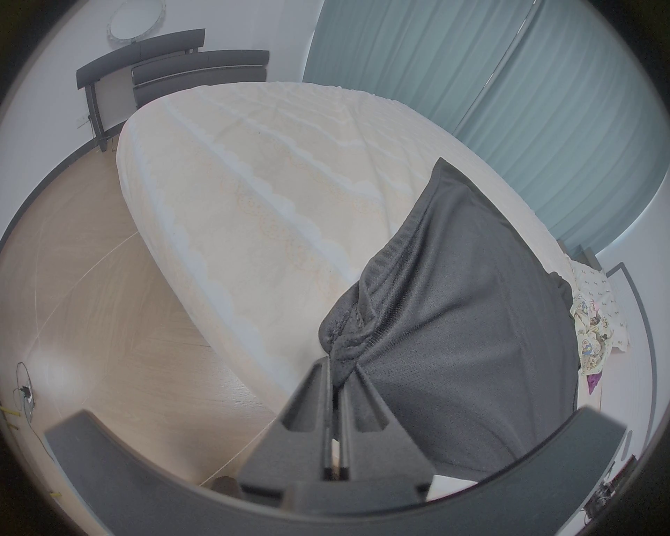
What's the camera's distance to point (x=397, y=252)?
Depth: 0.136 meters.
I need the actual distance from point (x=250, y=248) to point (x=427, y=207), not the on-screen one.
Just about 0.186 meters.
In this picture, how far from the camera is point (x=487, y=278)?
0.171 meters from the camera.
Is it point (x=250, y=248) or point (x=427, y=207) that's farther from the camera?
Point (x=427, y=207) is the more distant one.
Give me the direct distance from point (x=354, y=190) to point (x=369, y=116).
I'd say 0.373 meters.
